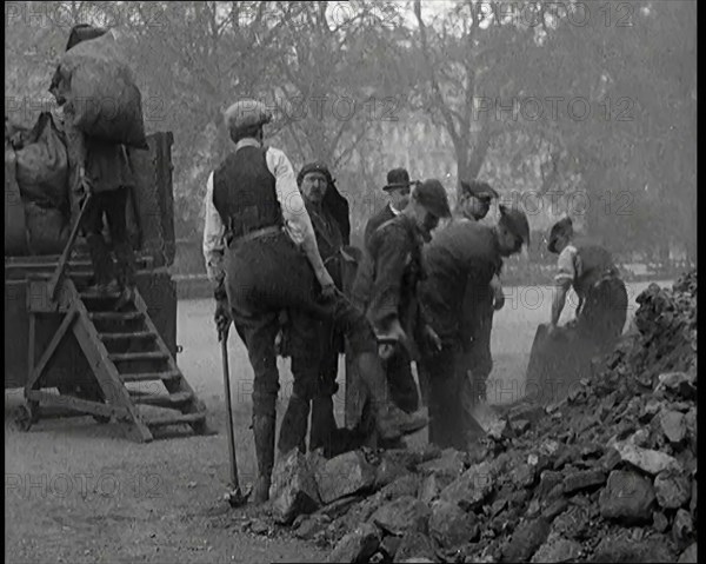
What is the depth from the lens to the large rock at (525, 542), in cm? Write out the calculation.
Edges: (540, 516), (512, 562)
Physical size parallel to the image plane ≈ 19.8 cm
Size in the image = √((540 − 512)² + (562 − 516)²) = 54 px
Focal length ≈ 1460 px
Distance = focal length × physical size ÷ size in the image = 1460 × 19.8 ÷ 54 = 535.3 cm
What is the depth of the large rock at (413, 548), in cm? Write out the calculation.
Edges: (393, 559), (437, 559)
Physical size parallel to the image plane ≈ 16.7 cm
Size in the image = 437 − 393 = 44 px
Distance = focal length × physical size ÷ size in the image = 1460 × 16.7 ÷ 44 = 554.1 cm
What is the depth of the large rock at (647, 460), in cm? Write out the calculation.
Edges: (612, 447), (682, 469)
Physical size parallel to the image plane ≈ 26.7 cm
Size in the image = √((682 − 612)² + (469 − 447)²) = 73 px
Distance = focal length × physical size ÷ size in the image = 1460 × 26.7 ÷ 73 = 534.0 cm
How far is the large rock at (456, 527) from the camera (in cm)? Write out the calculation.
Edges: (428, 524), (478, 524)
Physical size parallel to the image plane ≈ 20.1 cm
Size in the image = 478 − 428 = 50 px
Distance = focal length × physical size ÷ size in the image = 1460 × 20.1 ÷ 50 = 586.9 cm
